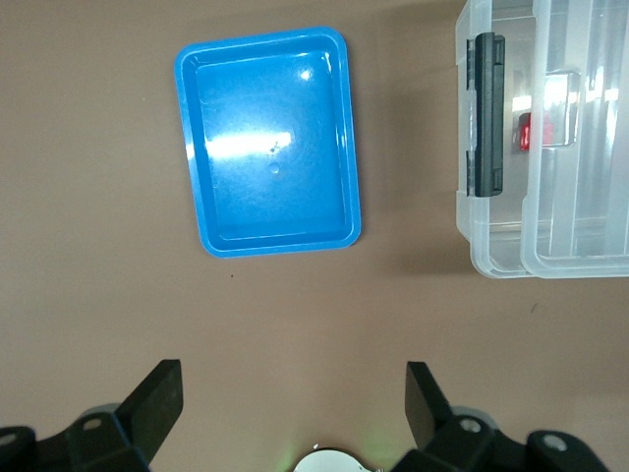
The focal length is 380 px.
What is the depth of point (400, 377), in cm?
68.5
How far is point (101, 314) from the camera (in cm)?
69.6
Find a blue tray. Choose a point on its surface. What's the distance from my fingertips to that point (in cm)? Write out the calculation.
Where the fingertips would meet: at (293, 384), depth ≈ 16.4 cm
Blue tray: at (265, 100), depth ≈ 60.3 cm
Forward = object depth − fingertip depth = 60.3 − 16.4 = 43.9 cm
Right of the fingertips ≈ -7.2 cm
Down from the fingertips ≈ -28.3 cm
Straight-line distance = √(forward² + right² + down²) = √(43.9² + (-7.2)² + (-28.3)²) = 52.7 cm
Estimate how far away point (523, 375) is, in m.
0.67
